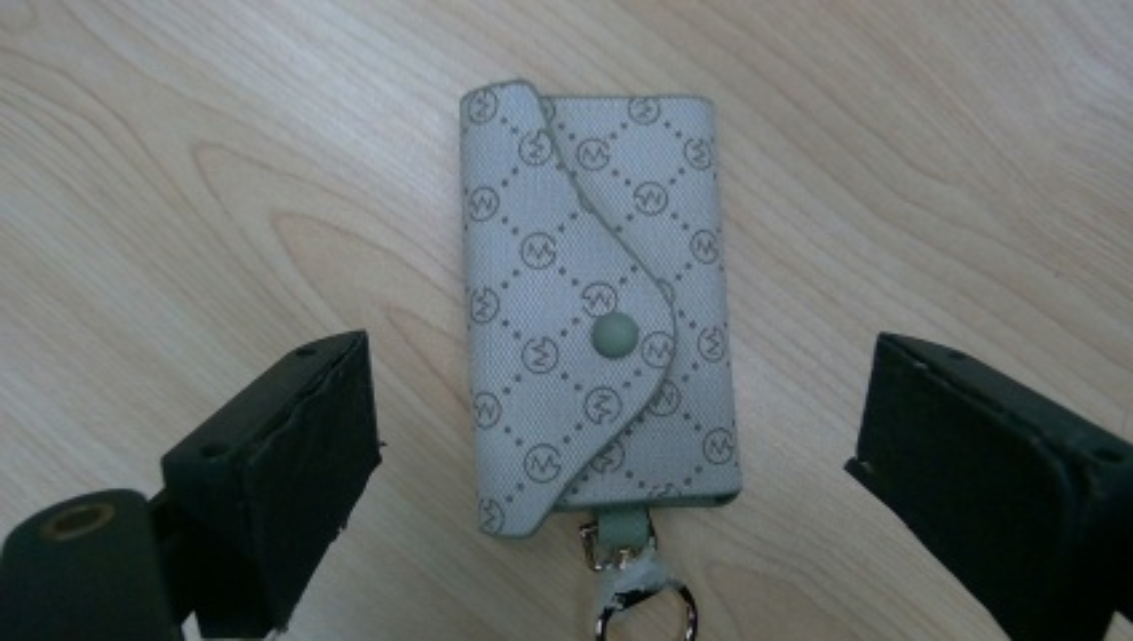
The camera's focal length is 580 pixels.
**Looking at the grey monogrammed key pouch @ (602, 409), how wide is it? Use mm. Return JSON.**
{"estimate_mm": 62}

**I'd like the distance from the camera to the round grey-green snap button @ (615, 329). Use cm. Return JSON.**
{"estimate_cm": 13.1}

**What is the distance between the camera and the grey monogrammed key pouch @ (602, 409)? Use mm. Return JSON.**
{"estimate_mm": 131}

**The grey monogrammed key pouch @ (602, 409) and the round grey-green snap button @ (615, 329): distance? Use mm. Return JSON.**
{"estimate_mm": 18}

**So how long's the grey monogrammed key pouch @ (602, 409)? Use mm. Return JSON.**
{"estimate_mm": 100}

